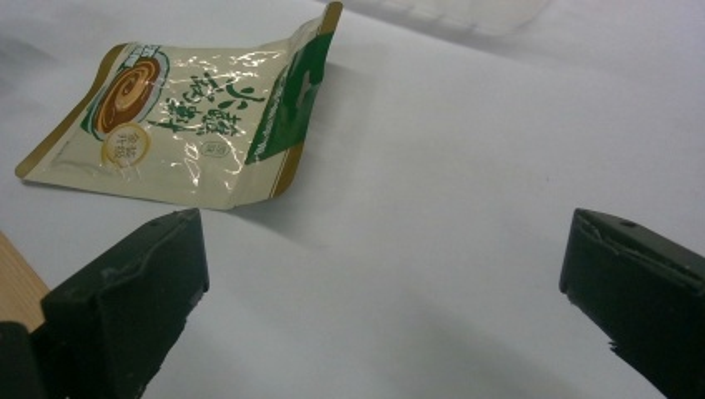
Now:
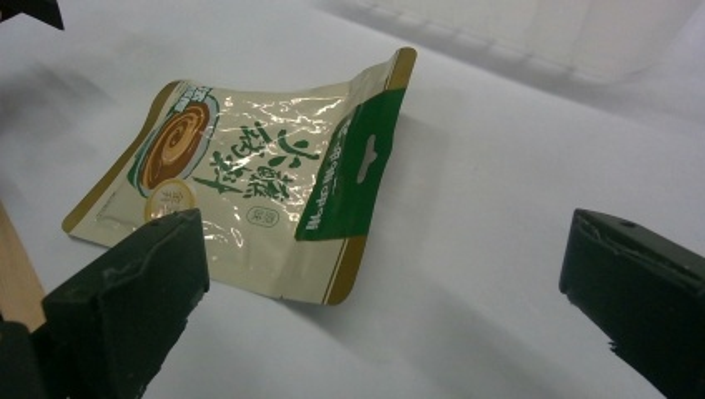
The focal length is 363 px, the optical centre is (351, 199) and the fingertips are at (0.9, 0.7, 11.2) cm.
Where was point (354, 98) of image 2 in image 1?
[293, 49]
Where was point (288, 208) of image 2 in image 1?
[238, 141]
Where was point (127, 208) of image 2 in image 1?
[83, 152]
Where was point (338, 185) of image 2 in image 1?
[280, 115]
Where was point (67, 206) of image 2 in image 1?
[19, 156]
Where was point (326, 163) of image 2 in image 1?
[270, 103]
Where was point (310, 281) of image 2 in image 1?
[258, 188]
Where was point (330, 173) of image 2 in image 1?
[273, 109]
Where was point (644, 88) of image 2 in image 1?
[529, 38]
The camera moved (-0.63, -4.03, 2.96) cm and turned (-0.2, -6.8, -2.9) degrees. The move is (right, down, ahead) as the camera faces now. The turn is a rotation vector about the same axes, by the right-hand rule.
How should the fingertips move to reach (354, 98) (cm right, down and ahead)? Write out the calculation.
Same point in image 1: (293, 49)
Lens distortion: small
With the camera's turn undone = (293, 49) rotated by (0.2, 6.8, 2.9) degrees = (344, 47)
Parallax in y = 47 - 98 = -51 px
Pixels from centre = 47 - 199 = -152 px
Depth = (focal length * move down - pixels from centre * move ahead) / parallax = (363 * (-4.03) - (-152) * 2.96) / (-51) = (-1462.89 - (-449.92)) / (-51) = -1012.97 / (-51) = 19.9 cm
Right of the camera = (x - centre x) * depth / focal length = (354 - 351) * 19.9 / 363 = 0.2 cm
Down from the camera = (y - centre y) * depth / focal length = (98 - 199) * 19.9 / 363 = -5.5 cm
Offset = (right, down, depth) - fingertips = (0.2, -5.5, 19.9) - (0.9, 0.7, 11.2) = (-0.7, -6.2, 8.7) cm
Between the fingers? no
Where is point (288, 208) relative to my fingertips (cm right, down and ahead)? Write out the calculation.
Same point in image 1: (238, 141)
Lens distortion: small
With the camera's turn undone = (238, 141) rotated by (0.2, 6.8, 2.9) degrees = (287, 137)
Parallax in y = 137 - 208 = -71 px
Pixels from centre = 137 - 199 = -62 px
Depth = (focal length * move down - pixels from centre * move ahead) / parallax = (363 * (-4.03) - (-62) * 2.96) / (-71) = (-1462.89 - (-183.52)) / (-71) = -1279.37 / (-71) = 18.0 cm
Right of the camera = (x - centre x) * depth / focal length = (288 - 351) * 18.0 / 363 = -3.1 cm
Down from the camera = (y - centre y) * depth / focal length = (208 - 199) * 18.0 / 363 = 0.4 cm
Offset = (right, down, depth) - fingertips = (-3.1, 0.4, 18.0) - (0.9, 0.7, 11.2) = (-4.0, -0.3, 6.8) cm
Between the fingers? no
